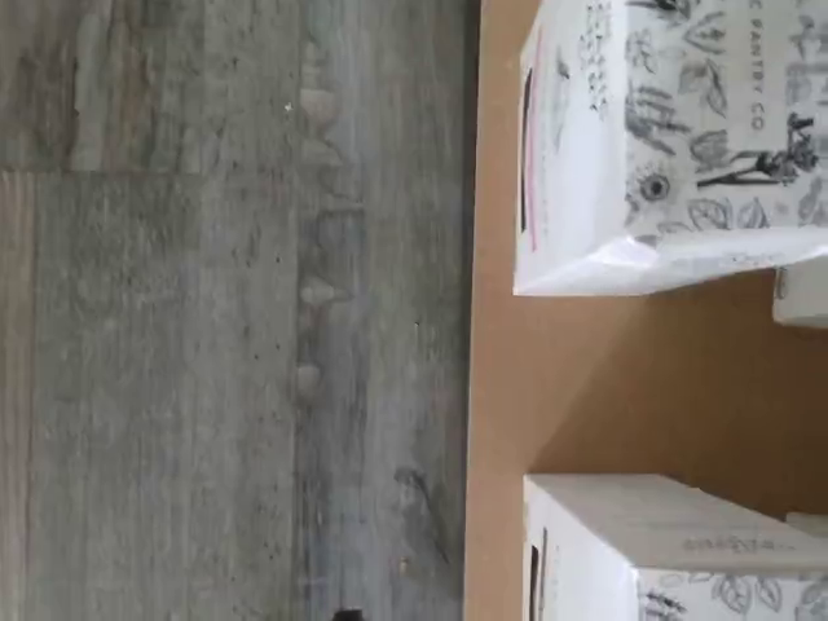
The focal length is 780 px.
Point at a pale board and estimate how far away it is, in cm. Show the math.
Location: (608, 375)
Endpoints: (472, 310), (769, 313)
Size in the image = sqrt((769 - 472)**2 + (313 - 310)**2) = 297 px
True size ~ 14.2 cm
Depth = focal length * true size / size in the image = 780 * 14.2 / 297 = 37.3 cm
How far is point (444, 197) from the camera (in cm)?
44.9
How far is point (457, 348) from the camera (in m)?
0.446
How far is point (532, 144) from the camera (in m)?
0.315
